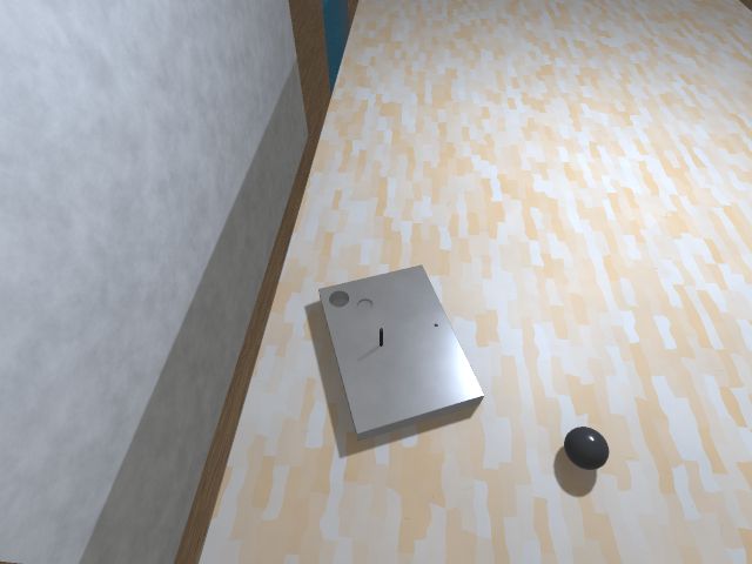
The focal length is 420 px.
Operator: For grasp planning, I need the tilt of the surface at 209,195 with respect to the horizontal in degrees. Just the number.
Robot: 90
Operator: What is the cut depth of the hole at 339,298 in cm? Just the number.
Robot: 1.8
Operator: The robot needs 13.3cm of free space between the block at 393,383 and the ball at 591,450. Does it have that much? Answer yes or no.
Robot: no
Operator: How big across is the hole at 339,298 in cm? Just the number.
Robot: 2.5
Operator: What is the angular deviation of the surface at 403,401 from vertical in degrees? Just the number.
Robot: 90
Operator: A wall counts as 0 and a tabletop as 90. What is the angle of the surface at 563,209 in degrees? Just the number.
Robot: 90
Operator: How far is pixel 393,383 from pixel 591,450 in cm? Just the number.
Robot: 19.9
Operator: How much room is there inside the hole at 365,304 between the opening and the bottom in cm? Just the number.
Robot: 0.4
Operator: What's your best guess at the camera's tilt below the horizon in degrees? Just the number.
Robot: 52
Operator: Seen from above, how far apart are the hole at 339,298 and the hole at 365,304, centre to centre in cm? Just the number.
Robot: 3.4
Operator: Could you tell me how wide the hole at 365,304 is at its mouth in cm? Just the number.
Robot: 1.8
